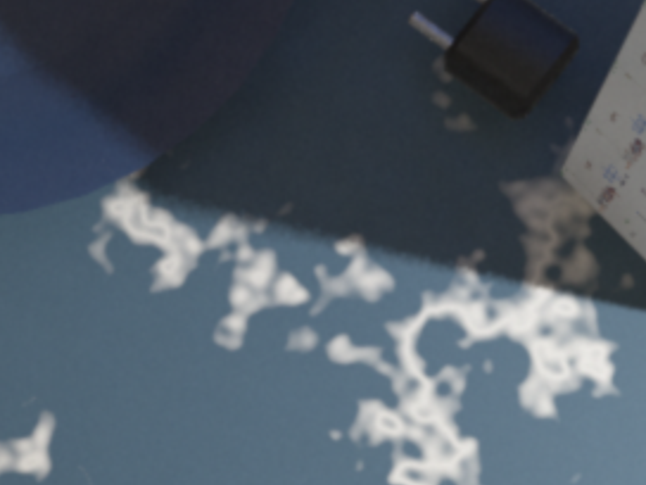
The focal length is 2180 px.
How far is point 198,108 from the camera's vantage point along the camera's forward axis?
2.296 feet

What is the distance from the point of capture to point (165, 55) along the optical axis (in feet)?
2.32

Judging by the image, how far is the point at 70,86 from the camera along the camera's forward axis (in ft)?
2.33

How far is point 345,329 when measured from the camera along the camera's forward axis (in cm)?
70.2

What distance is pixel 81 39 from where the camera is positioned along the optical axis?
717mm
